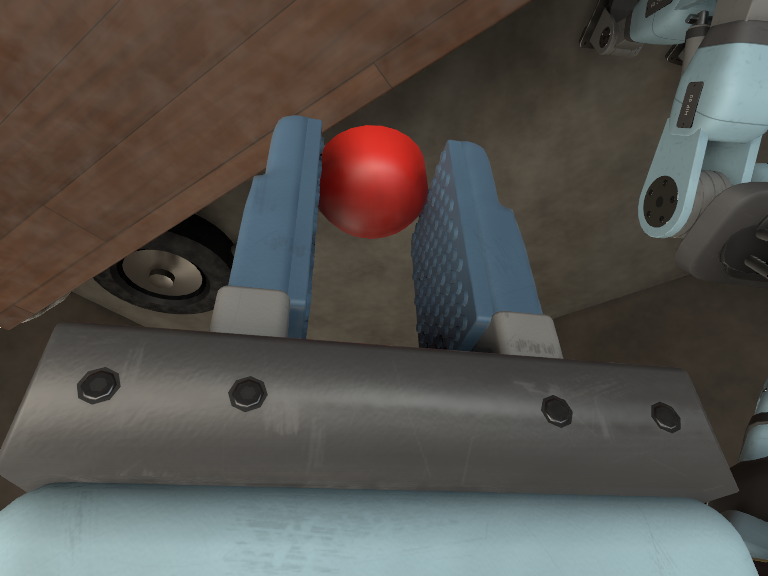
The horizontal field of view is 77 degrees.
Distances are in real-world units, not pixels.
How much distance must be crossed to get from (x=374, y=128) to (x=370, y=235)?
0.093ft

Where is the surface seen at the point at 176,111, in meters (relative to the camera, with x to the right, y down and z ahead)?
(-0.306, -0.260, 0.710)

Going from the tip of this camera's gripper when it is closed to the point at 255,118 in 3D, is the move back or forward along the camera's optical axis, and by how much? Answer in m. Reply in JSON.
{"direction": "forward", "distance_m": 0.593}

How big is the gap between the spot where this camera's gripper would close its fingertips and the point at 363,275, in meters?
2.17

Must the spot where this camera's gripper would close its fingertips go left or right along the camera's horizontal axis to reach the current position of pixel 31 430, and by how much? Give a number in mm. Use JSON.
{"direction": "left", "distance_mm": 37}

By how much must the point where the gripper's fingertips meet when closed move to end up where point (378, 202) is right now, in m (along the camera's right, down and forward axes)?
(0.002, 0.005, -0.008)

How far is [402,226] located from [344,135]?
2.8 centimetres

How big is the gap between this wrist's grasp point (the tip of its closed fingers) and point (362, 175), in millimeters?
13

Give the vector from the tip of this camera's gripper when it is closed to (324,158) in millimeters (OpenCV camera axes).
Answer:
(-12, -6, -5)

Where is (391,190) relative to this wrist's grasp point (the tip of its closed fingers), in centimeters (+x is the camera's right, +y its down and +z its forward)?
(0.5, 0.3, -1.0)

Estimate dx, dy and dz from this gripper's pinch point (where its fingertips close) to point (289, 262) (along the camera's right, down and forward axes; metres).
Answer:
(-0.013, 0.022, -0.045)

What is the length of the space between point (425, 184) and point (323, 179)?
0.03m

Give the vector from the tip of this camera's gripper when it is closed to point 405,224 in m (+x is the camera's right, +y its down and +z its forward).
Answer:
(0.009, 0.010, 0.002)

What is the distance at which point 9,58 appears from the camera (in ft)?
2.10

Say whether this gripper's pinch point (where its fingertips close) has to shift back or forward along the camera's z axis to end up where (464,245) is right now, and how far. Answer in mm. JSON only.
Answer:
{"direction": "back", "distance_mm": 32}

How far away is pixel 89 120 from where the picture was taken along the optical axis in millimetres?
718

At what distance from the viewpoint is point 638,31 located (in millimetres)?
1130

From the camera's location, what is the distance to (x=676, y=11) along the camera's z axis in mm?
1010

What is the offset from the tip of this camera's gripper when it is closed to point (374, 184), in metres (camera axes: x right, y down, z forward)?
(0.001, 0.001, -0.011)

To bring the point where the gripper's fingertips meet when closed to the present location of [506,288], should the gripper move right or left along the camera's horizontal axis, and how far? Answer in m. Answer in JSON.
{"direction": "right", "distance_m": 0.026}
